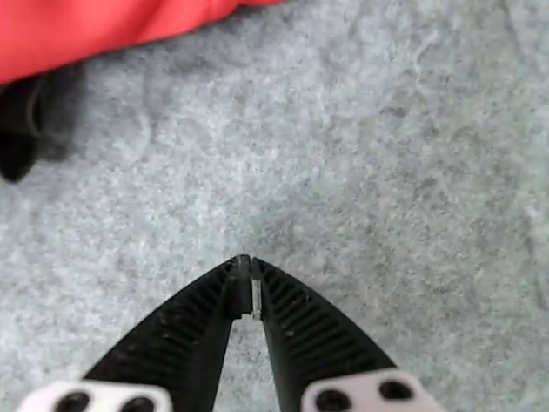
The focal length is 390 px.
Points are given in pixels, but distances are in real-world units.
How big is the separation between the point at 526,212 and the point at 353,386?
0.304ft

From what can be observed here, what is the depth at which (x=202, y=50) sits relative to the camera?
11.5 cm

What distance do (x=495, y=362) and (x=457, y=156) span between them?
75mm

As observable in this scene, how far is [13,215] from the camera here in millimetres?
120

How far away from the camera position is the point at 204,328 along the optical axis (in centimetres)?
9.4

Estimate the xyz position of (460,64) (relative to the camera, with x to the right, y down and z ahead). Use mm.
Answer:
(56, -42, 121)

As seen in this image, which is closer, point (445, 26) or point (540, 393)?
point (445, 26)

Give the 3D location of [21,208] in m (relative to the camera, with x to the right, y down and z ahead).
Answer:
(-0.077, 0.001, 0.120)

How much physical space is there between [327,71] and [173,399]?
9.5 cm

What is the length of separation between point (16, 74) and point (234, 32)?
0.194 feet

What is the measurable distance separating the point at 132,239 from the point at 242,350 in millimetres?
51

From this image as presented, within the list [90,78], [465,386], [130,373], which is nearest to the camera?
[130,373]

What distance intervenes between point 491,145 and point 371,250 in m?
0.05

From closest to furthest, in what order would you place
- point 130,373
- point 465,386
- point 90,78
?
point 130,373 → point 90,78 → point 465,386

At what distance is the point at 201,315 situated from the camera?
99 millimetres

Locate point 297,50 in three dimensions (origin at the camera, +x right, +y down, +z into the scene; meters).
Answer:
(0.007, -0.046, 0.117)

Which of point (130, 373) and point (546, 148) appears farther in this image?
point (546, 148)

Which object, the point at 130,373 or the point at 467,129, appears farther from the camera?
the point at 467,129

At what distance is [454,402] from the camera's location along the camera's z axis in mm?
142

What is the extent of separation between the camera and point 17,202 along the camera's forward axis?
0.12m

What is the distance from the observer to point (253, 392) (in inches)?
5.36

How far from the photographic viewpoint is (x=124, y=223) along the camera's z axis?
123 millimetres

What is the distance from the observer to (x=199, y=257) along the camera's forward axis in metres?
0.13
